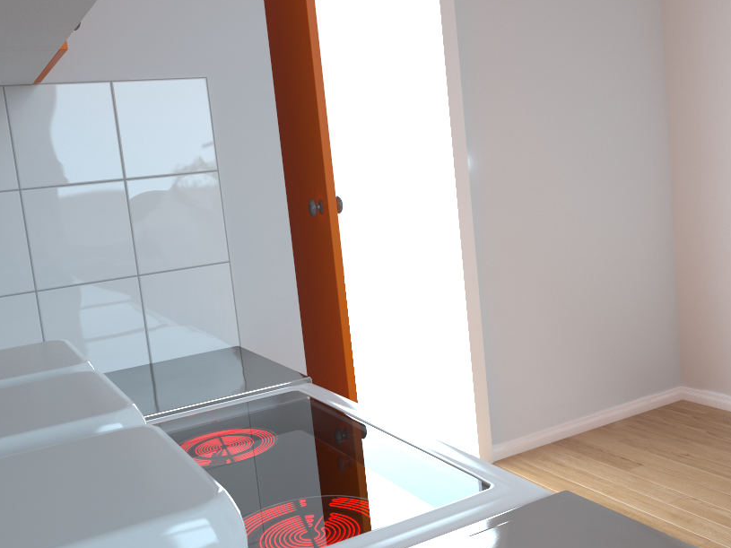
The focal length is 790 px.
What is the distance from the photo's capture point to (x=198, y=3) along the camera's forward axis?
1.57 metres

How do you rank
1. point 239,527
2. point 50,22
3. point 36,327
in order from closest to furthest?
point 239,527 < point 50,22 < point 36,327

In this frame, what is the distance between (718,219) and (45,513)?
11.6 ft

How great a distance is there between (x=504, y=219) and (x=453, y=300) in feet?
32.6

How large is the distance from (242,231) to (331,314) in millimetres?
298

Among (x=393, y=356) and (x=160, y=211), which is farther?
(x=393, y=356)

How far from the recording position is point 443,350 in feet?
31.7

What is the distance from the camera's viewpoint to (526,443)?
323cm

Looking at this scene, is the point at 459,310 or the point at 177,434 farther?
the point at 459,310

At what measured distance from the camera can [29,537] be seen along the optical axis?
0.19 m

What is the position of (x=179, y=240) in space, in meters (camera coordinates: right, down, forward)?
(-0.37, -0.07, 1.58)

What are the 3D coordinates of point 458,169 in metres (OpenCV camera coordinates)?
(0.35, -0.39, 2.96)

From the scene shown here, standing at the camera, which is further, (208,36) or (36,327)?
(208,36)

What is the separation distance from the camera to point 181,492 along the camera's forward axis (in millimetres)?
208

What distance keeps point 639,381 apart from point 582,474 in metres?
0.78

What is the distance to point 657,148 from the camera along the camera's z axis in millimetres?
3493

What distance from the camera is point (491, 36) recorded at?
3029 millimetres

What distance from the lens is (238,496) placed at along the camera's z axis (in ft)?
2.85

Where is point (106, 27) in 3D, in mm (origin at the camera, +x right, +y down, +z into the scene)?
(-487, -463, 1495)

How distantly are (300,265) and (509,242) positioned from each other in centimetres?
139

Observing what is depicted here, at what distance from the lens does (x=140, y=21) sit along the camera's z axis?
1.52 metres

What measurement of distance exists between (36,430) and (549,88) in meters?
3.13

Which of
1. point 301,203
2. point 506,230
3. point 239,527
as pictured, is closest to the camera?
point 239,527
